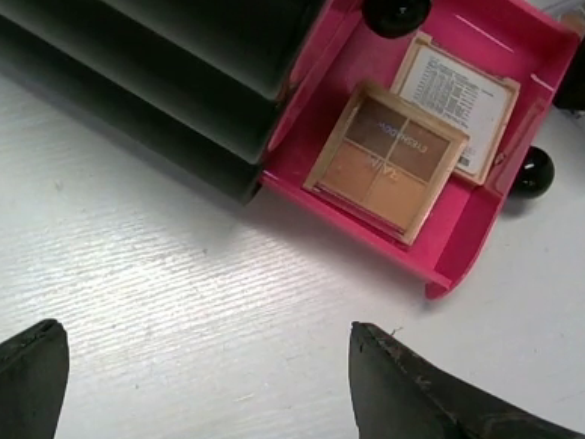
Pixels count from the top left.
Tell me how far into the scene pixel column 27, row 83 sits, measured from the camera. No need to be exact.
33 centimetres
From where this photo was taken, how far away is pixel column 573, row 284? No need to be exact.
35 centimetres
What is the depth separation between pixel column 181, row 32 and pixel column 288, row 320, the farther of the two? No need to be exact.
13 centimetres
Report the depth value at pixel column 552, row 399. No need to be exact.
33 centimetres
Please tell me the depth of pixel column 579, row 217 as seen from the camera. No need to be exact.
37 centimetres
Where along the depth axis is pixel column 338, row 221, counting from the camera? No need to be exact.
30 centimetres
